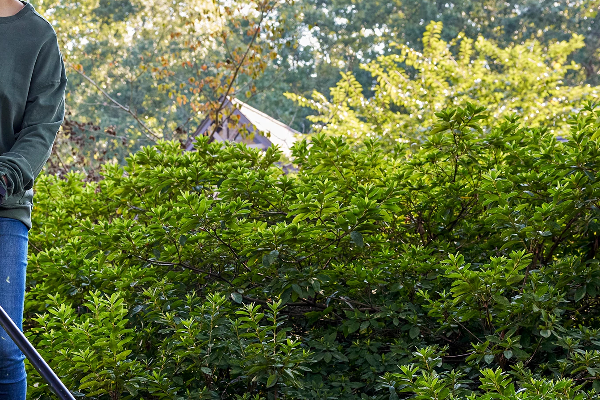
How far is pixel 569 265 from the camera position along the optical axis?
4219 mm

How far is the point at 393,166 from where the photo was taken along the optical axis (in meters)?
4.99

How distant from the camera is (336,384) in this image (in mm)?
4031

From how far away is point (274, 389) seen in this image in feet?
13.0

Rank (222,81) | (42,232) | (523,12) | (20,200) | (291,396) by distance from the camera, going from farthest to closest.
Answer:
1. (523,12)
2. (222,81)
3. (42,232)
4. (291,396)
5. (20,200)

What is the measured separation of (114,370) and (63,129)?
7.61 meters

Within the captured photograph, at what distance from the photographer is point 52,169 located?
13026 mm

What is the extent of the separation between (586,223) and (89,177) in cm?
850

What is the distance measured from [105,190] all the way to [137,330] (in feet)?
3.81

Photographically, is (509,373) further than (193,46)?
No

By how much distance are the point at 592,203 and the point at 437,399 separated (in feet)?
4.90

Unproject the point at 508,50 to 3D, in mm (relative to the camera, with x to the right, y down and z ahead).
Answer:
(4336, -3114, 20667)

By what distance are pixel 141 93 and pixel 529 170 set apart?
29.0 metres

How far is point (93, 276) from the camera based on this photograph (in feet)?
14.5

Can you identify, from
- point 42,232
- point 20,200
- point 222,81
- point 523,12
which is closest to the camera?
point 20,200

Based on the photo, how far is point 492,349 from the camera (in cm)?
397

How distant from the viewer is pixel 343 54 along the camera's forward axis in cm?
3893

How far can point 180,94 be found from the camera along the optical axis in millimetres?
10476

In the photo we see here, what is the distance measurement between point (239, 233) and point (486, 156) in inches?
52.5

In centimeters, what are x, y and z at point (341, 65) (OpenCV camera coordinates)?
(157, -524, 3782)

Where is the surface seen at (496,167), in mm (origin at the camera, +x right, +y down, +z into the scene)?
(953, -151, 4769)

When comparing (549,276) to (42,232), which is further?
(42,232)

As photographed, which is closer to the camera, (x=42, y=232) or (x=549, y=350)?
(x=549, y=350)
